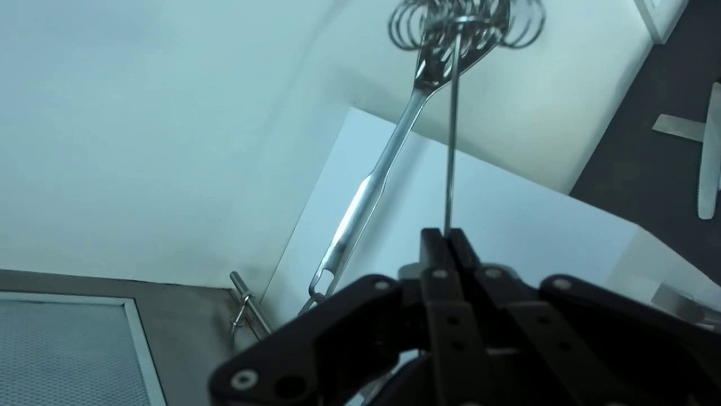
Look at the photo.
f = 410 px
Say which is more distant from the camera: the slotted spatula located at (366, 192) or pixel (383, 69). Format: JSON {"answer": "pixel (383, 69)"}
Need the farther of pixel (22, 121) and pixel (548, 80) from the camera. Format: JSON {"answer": "pixel (548, 80)"}
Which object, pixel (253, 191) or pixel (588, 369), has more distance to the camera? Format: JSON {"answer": "pixel (253, 191)"}
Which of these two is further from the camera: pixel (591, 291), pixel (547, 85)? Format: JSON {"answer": "pixel (547, 85)"}
